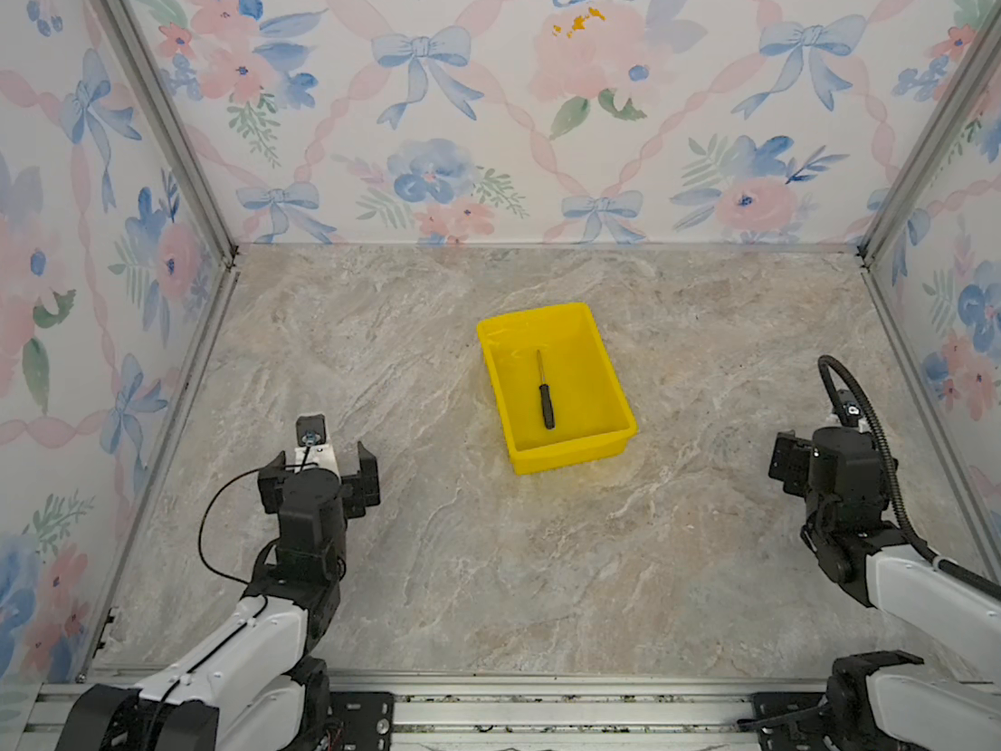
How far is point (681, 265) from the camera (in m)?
1.202
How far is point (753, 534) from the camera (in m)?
0.899
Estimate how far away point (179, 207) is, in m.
1.118
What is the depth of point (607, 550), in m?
0.886
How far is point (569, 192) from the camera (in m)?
1.172
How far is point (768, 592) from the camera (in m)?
0.855
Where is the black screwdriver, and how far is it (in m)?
(545, 389), 1.026 m
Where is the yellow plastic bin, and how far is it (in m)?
(595, 418), 0.988 m
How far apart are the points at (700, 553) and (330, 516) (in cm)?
48.6
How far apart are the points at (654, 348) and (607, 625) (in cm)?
43.6
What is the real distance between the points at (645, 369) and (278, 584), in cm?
62.4
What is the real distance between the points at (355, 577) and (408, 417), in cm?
23.9
